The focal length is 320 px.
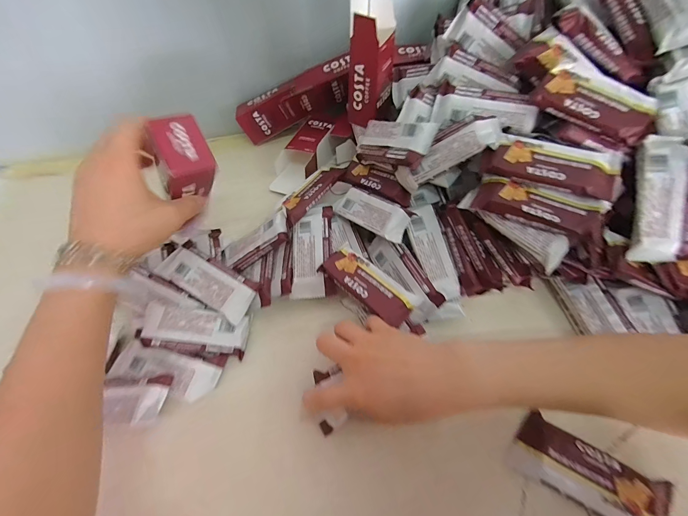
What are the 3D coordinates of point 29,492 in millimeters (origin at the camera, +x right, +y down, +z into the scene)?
(-171, 128, 173)

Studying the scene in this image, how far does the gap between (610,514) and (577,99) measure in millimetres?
364

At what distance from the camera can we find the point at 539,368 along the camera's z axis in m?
0.250

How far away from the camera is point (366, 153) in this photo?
392 millimetres

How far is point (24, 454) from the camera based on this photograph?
17.8cm

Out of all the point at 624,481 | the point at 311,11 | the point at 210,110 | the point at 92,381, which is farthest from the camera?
the point at 210,110

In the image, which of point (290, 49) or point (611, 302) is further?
point (290, 49)

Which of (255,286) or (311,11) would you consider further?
(311,11)

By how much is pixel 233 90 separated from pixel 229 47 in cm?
5.9

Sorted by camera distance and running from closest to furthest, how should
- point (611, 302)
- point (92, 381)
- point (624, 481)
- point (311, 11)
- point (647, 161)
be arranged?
point (92, 381), point (624, 481), point (647, 161), point (611, 302), point (311, 11)

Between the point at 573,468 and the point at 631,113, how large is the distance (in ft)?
1.070

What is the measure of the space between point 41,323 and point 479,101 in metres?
0.435

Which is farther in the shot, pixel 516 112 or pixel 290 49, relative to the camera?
pixel 290 49

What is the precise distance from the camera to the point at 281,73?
498 mm

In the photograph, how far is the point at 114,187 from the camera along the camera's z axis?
0.783ft

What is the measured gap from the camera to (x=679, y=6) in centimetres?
30.6

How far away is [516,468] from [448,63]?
1.423 ft

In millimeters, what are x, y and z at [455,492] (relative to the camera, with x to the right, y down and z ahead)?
(99, 209, 283)

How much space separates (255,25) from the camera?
0.462 metres

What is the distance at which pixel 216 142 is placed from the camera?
0.561 metres

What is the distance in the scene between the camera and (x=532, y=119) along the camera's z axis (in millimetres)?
339

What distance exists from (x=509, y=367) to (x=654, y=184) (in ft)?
0.742

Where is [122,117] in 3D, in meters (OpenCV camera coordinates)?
(-0.176, -0.112, 0.253)
